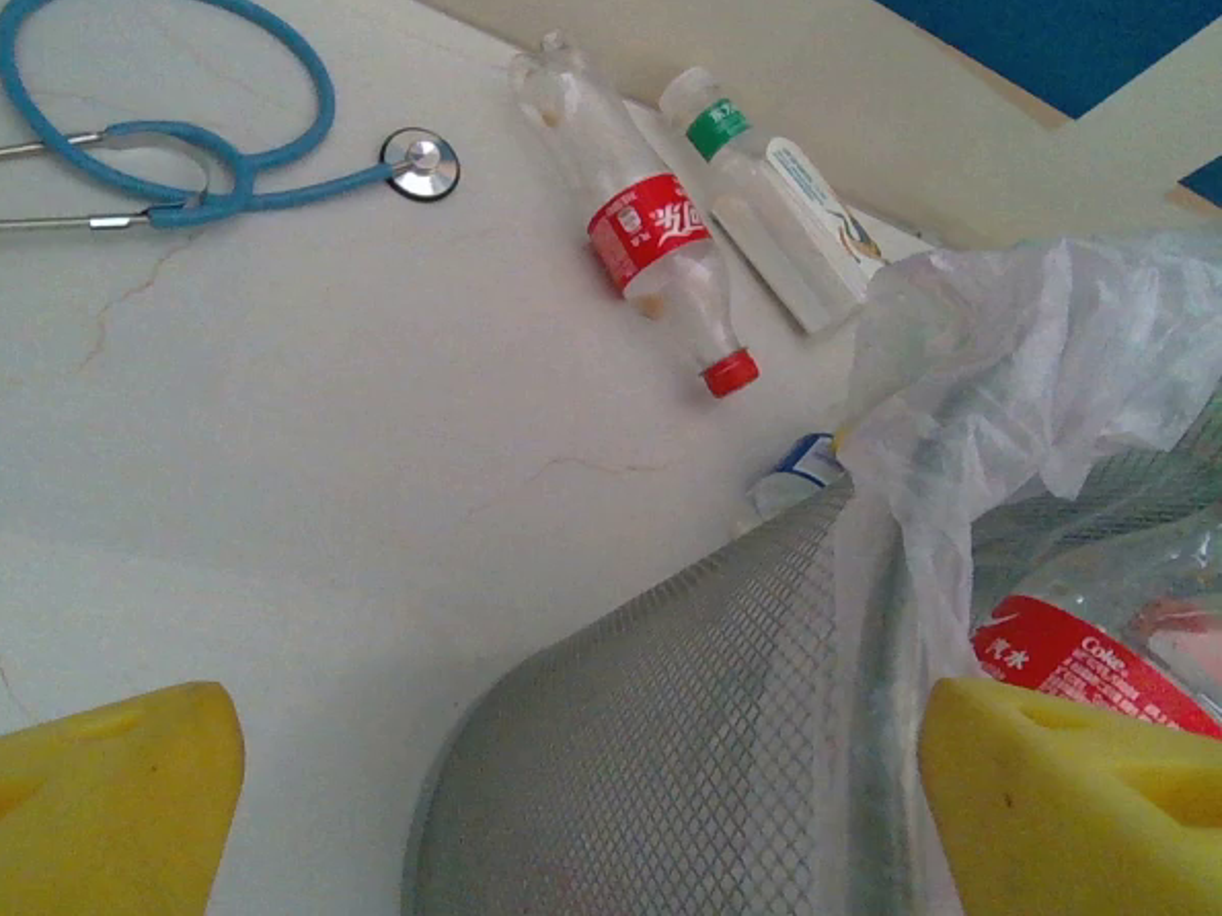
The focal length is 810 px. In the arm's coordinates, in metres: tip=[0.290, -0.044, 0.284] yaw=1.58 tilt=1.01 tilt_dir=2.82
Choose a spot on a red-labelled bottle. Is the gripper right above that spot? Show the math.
Red-labelled bottle: pixel (647, 239)
Going straight down, the gripper lands at: (256, 808)
Offset right in the image: about 0.158 m
Offset up in the image: about 0.293 m
Image right, in the arm's axes = (cos(yaw), sin(yaw)) = (cos(1.58), sin(1.58)) = (-0.009, 1.000)
Image up, in the arm's axes = (-sin(yaw), cos(yaw)) = (-1.000, -0.009)
Move = offset right * image right + offset up * image up = 0.158 * (-0.009, 1.000) + 0.293 * (-1.000, -0.009) = (-0.294, 0.155) m
New position = tip + move = (0.290, -0.044) + (-0.294, 0.155) = (-0.004, 0.111) m
Distance to move = sqrt((-0.294)^2 + 0.155^2) = 0.332 m
Lined up (within 0.02 m)? 0.332 >= 0.02, so no
